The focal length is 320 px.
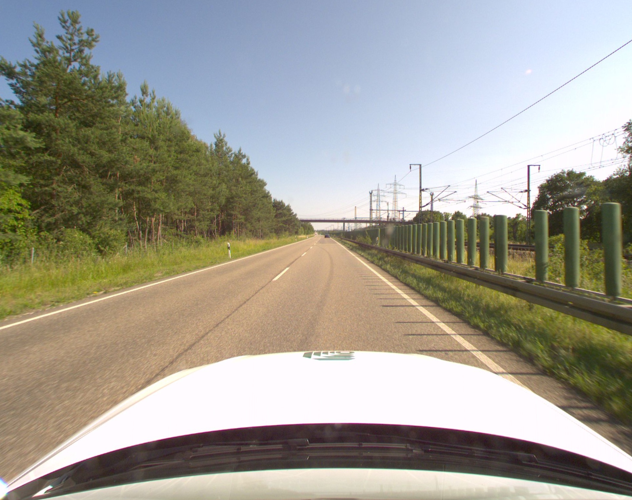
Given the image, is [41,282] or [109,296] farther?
[41,282]

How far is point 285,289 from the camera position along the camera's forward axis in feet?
28.9

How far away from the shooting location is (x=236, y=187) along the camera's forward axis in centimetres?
4410

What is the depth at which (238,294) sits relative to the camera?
825cm

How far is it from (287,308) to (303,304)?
0.43 metres

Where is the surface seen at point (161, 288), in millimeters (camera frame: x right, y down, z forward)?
(-4622, 1123, 9699)

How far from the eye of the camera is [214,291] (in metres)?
8.79

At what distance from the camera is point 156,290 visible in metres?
9.23

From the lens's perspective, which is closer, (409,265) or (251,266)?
(409,265)

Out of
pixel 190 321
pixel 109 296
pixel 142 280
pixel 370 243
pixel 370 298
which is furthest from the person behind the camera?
pixel 370 243

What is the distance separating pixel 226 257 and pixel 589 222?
7115cm

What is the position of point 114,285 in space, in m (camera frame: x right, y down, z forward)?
(-6.35, 1.10, 10.23)

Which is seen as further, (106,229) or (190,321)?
(106,229)

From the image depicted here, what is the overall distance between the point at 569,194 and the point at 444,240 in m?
71.6

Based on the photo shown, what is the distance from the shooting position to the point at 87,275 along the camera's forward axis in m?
11.0

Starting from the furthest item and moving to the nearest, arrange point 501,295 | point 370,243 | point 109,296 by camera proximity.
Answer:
point 370,243, point 109,296, point 501,295

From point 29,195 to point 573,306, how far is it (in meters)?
19.4

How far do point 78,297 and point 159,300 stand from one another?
261 cm

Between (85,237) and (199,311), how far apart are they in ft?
33.5

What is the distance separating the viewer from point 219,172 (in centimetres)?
3852

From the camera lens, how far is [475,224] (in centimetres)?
792

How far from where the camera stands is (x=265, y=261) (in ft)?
61.3

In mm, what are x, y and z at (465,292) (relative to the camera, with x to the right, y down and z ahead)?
(3443, 948, 7201)
